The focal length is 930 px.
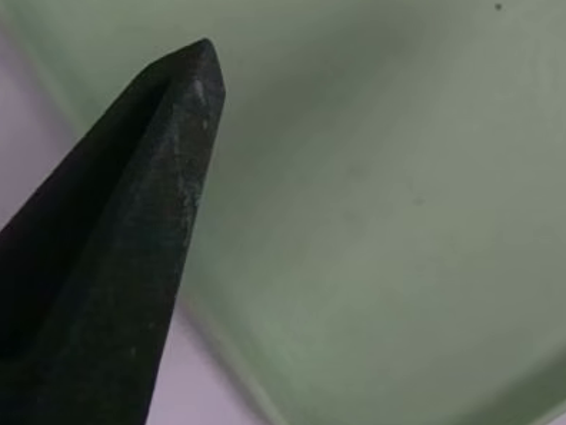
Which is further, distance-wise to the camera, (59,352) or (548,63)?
(548,63)

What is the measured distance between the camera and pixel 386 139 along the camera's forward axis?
0.679 feet

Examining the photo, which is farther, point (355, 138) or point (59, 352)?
point (355, 138)

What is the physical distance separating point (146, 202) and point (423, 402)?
0.451 ft

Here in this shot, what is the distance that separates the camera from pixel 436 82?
204 millimetres

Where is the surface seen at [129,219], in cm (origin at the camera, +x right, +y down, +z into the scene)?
(-1.4, 0.0, 9.6)

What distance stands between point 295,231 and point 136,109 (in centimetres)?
10.4

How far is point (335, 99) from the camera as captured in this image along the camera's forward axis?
20.5 centimetres

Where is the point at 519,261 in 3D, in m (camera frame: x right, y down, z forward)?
(0.056, 0.012, 0.214)

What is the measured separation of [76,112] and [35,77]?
0.037ft

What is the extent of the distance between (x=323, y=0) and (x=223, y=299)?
0.070 metres

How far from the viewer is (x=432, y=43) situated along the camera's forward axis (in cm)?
20.2

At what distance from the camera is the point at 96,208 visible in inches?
3.90

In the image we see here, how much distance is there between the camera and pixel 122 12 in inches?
7.89

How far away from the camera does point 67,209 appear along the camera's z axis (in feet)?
0.322

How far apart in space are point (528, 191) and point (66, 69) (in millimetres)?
104

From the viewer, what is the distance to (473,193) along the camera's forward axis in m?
0.210

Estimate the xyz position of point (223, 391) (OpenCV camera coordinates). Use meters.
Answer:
(-0.012, 0.040, 0.221)

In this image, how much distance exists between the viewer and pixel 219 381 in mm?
221

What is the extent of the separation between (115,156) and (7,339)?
0.084ft
